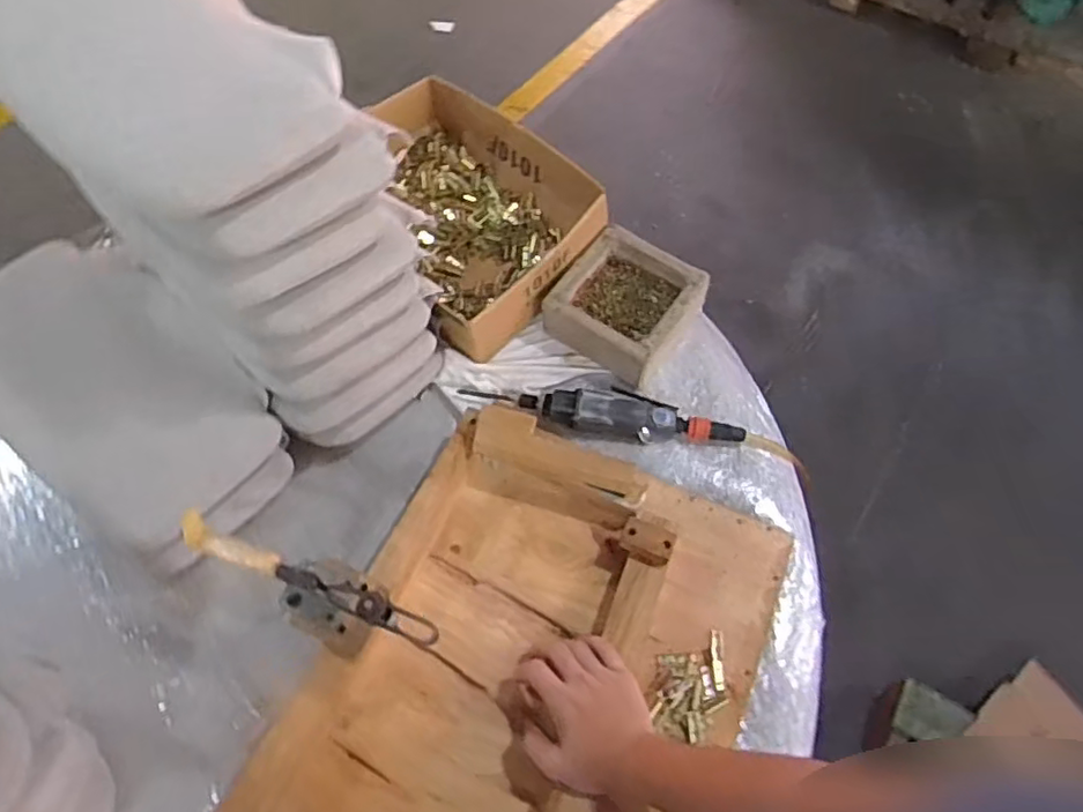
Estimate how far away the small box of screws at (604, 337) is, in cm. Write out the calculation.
Edges: (570, 267), (683, 338)
Real size across the view ≈ 17.6 cm
Size in pixels = √((683 - 570)² + (338 - 267)²) = 133 px
Focal length ≈ 710 px
Depth = focal length × real size / size in pixels = 710 × 17.6 / 133 = 94.0 cm
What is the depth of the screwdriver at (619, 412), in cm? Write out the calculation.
Edges: (458, 392), (747, 432)
Real size across the view ≈ 36.1 cm
Size in pixels = √((747 - 458)² + (432 - 392)²) = 292 px
Depth = focal length × real size / size in pixels = 710 × 36.1 / 292 = 87.8 cm
